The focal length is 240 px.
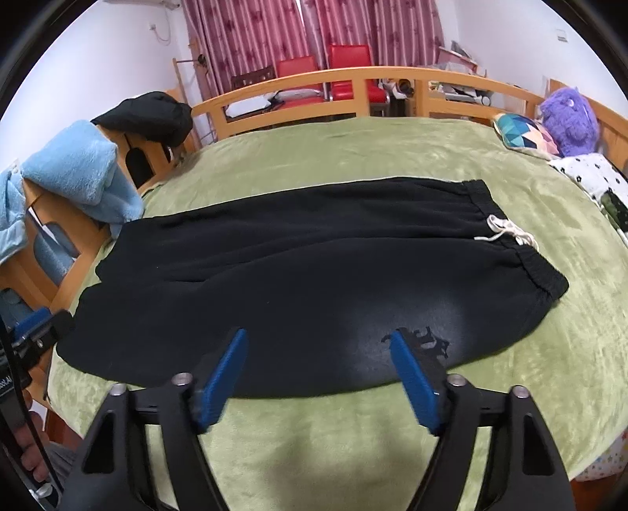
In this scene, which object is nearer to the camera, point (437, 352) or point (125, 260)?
point (437, 352)

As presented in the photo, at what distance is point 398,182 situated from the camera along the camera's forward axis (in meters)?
0.446

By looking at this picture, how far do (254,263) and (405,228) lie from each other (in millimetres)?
224

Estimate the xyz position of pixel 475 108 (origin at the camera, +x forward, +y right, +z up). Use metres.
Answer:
(0.776, 0.733, 0.751)

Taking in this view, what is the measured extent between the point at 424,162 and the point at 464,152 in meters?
0.191

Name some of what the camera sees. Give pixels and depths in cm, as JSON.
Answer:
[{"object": "wooden bed", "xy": [283, 84], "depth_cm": 79.6}, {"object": "green blanket", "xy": [353, 157], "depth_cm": 63.5}]

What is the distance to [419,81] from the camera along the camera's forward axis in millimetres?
735

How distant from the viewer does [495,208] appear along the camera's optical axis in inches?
14.13

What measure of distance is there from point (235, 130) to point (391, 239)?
1.019 metres

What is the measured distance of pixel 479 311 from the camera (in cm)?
25.2

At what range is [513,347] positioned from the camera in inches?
8.61

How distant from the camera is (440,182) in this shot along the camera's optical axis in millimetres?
431

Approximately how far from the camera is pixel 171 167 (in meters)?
0.917

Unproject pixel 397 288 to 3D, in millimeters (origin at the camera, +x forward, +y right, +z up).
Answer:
(291, 97, -25)

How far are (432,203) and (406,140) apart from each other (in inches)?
17.00

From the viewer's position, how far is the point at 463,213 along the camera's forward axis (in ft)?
1.188

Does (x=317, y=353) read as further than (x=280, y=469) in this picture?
Yes

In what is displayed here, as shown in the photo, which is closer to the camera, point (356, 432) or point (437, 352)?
point (356, 432)
